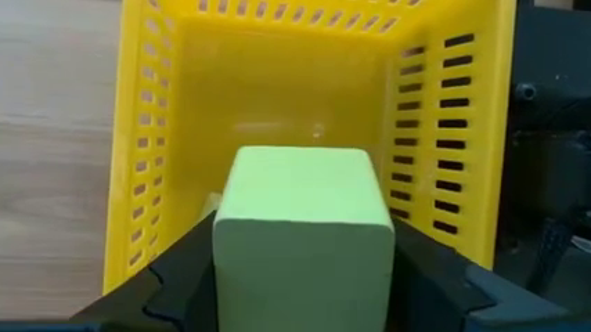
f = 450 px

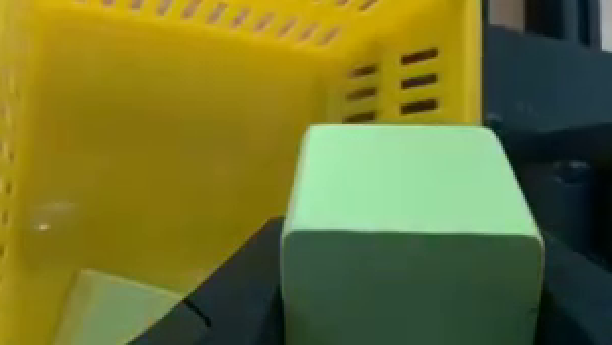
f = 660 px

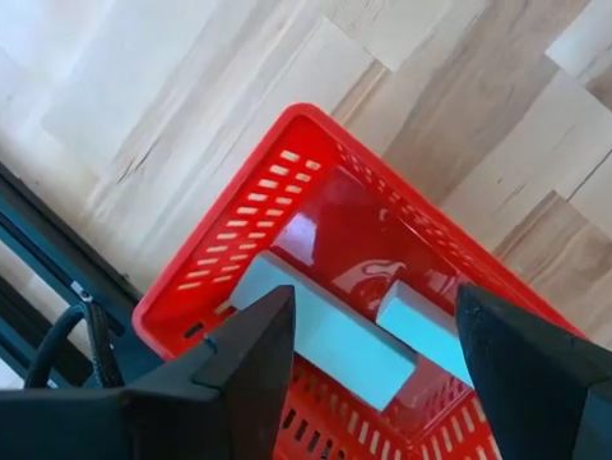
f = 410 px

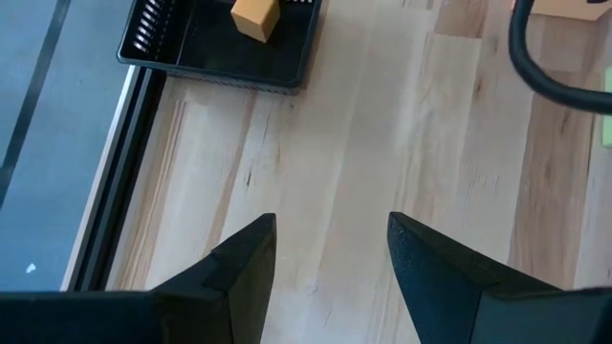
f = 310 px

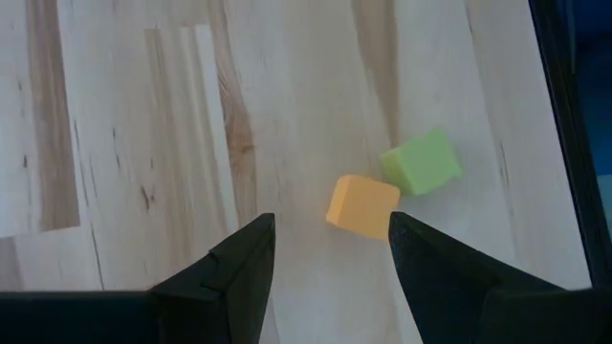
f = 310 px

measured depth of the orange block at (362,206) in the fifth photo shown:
16.6 cm
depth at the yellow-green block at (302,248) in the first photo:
7.6 cm
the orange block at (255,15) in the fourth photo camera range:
25.5 cm
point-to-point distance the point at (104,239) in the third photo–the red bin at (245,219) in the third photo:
10.7 cm
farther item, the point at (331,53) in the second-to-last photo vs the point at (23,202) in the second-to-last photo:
the point at (23,202) in the second-to-last photo
